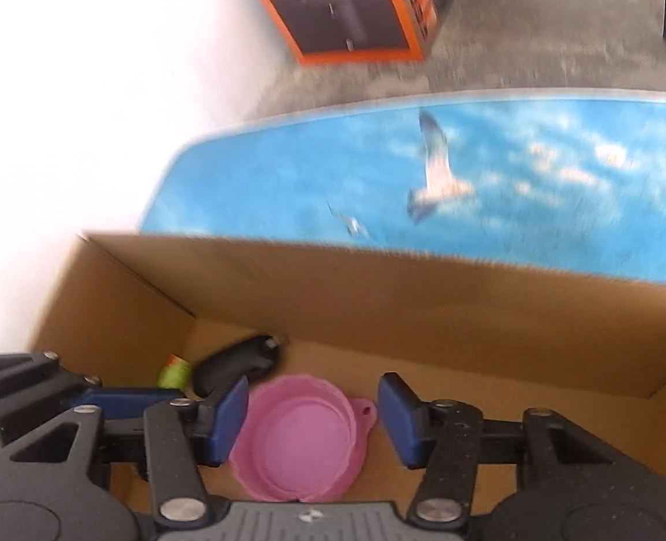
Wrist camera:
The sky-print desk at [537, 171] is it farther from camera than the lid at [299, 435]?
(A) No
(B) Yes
B
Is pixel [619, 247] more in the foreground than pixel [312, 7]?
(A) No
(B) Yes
B
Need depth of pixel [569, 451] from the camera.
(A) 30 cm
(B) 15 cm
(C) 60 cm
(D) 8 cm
D
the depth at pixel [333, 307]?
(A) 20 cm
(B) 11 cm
A
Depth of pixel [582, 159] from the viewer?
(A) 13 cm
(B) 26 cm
B
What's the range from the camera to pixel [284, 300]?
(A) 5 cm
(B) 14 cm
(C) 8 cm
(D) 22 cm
D
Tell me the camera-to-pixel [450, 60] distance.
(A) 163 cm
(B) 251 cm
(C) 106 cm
C
